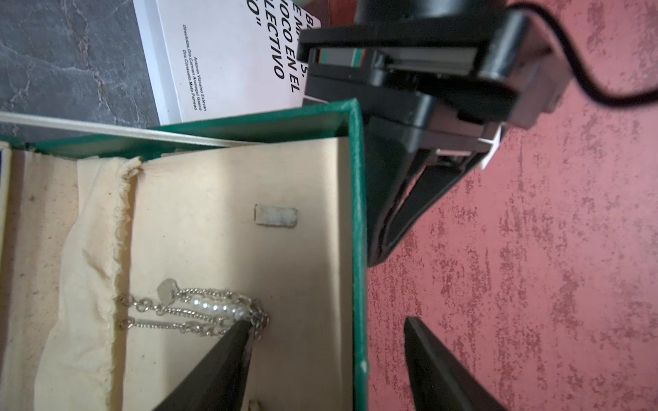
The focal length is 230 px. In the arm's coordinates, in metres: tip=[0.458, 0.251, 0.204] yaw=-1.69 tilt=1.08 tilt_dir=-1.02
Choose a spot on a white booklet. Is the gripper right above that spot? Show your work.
White booklet: pixel (220, 47)
Spot straight below the gripper: (326, 332)
Error right in the image ≈ 0.019 m, after correcting for the viewing angle (in raw pixels, the point is left of the landing spot)
Error up in the image ≈ 0.193 m
Image right, in the arm's axes = (cos(yaw), sin(yaw)) = (cos(-1.69), sin(-1.69)) = (-0.119, -0.993)
Image up, in the arm's axes = (-sin(yaw), cos(yaw)) = (0.993, -0.119)
Move = error right × image right + error up × image up = 0.019 × (-0.119, -0.993) + 0.193 × (0.993, -0.119) = (0.189, -0.042) m
Goal = tip + move = (0.458, 0.251) + (0.189, -0.042) = (0.647, 0.209) m
Distance to move = √(0.189² + (-0.042)²) = 0.194 m
Lined up (within 0.02 m)? 0.194 ≥ 0.02, so no
